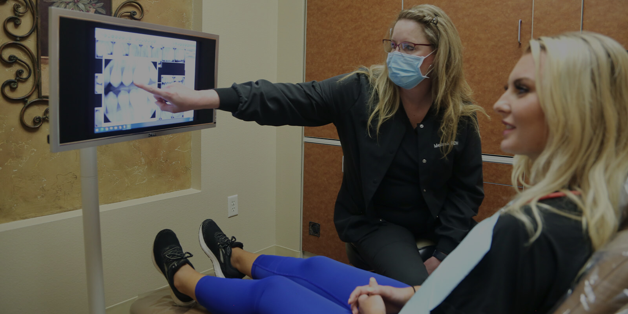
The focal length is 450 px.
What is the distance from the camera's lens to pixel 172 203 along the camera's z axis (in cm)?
245

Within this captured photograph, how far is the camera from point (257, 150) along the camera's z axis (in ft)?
9.66

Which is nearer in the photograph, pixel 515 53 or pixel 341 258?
pixel 515 53

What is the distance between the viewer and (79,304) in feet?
6.82

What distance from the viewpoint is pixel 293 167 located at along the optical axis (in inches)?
119

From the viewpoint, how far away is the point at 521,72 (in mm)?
938

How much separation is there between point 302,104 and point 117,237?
1179 millimetres

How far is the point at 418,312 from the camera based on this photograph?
0.92 meters

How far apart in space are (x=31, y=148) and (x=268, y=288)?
4.38 ft

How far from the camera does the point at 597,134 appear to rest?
847mm

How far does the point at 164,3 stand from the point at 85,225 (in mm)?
1360

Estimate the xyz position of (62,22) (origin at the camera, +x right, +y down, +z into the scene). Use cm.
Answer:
(-65, -35, 117)

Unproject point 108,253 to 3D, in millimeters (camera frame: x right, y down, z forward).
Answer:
(-980, 463, 2164)

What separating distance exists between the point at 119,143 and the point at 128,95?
0.97 meters

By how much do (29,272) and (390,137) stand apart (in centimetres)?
159

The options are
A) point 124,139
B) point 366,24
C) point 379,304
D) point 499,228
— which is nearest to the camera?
point 499,228

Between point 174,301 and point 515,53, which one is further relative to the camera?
point 515,53

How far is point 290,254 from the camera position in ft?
10.2

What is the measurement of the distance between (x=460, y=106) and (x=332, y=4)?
132 centimetres

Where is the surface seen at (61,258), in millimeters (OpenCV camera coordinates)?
(-1103, 443, 1977)

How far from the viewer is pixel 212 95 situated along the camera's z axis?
1.50 metres

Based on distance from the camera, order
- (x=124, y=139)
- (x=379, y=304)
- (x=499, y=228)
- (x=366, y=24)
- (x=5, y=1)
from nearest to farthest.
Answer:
1. (x=499, y=228)
2. (x=379, y=304)
3. (x=124, y=139)
4. (x=5, y=1)
5. (x=366, y=24)

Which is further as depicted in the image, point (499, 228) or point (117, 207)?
point (117, 207)
